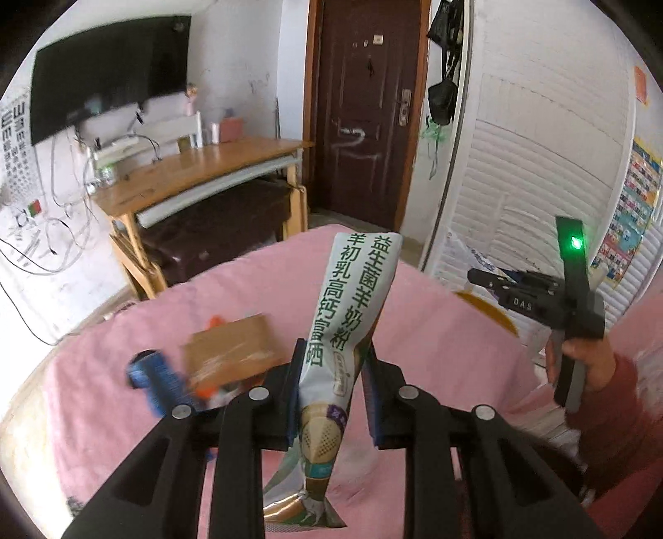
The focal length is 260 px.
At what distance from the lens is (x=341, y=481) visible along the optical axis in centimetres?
15.9

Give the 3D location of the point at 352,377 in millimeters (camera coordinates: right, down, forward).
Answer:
(7, 35, 89)

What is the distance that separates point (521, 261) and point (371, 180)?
1.454 meters

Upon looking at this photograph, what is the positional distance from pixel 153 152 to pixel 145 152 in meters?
0.053

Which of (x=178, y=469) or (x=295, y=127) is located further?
(x=295, y=127)

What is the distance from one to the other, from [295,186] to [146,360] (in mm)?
1421

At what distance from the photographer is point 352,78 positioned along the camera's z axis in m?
1.367

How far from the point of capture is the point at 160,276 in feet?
2.711

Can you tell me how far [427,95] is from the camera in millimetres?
1182

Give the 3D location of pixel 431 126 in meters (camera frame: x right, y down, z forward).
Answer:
(0.613, -0.969, 1.281)

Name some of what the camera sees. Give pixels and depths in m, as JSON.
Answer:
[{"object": "green-and-white milk-powder sachet", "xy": [348, 328], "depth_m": 0.095}, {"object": "brown paper packet", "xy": [232, 353], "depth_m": 0.191}, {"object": "table", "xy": [434, 315], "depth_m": 0.312}, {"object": "blue wrapper", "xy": [153, 381], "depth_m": 0.162}]

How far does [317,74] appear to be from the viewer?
1.441 m

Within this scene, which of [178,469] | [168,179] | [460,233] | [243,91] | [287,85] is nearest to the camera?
[178,469]

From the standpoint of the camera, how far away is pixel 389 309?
314 millimetres

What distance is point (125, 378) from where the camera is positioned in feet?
0.652

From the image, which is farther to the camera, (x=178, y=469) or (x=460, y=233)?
(x=460, y=233)

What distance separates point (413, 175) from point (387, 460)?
1.689 metres

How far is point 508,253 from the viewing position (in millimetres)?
563
